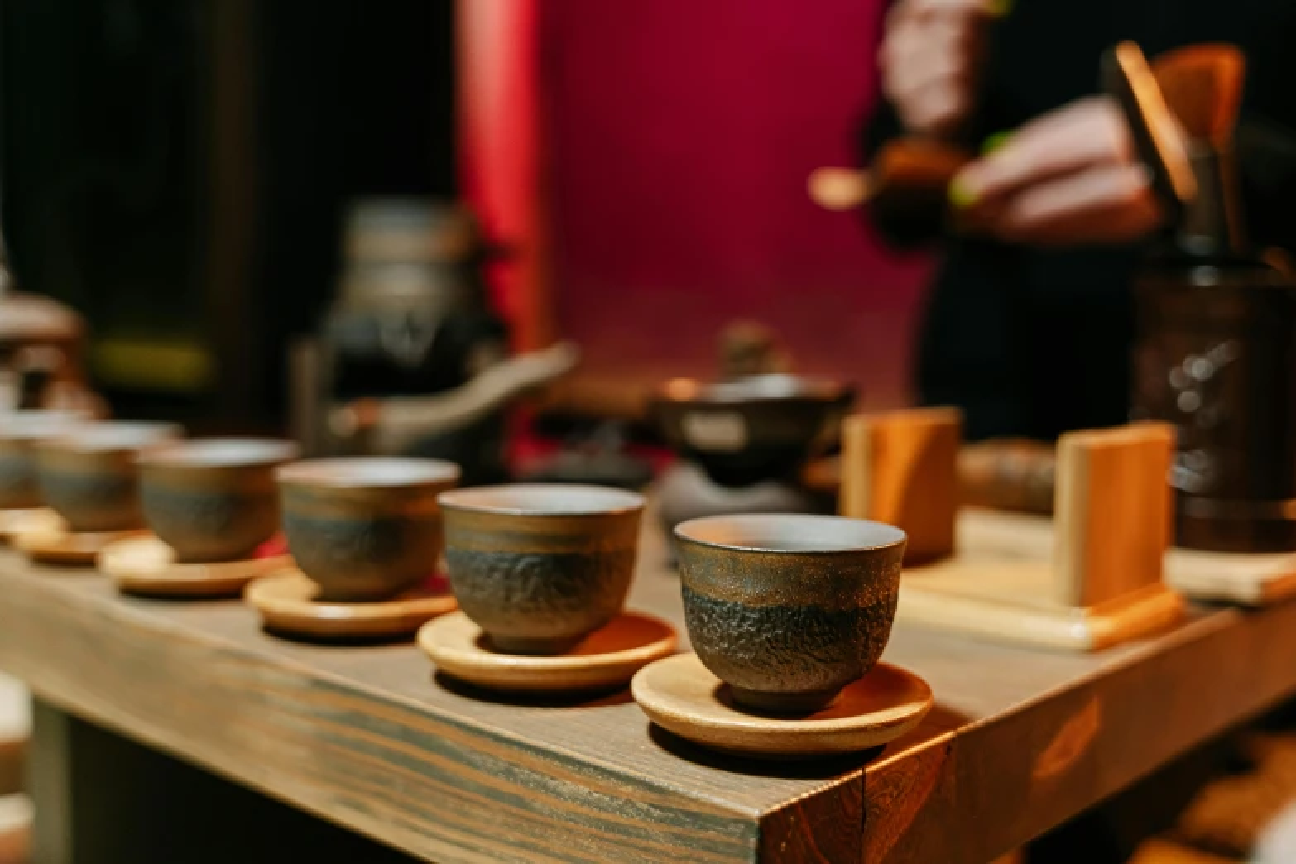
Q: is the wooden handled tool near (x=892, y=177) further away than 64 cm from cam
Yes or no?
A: yes
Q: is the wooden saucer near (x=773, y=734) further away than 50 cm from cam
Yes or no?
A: yes
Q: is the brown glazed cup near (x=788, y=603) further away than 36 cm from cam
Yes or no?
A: yes
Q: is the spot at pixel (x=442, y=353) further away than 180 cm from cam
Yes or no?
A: no
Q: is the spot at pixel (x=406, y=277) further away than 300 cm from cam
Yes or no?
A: no
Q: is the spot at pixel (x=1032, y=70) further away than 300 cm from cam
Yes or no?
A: no
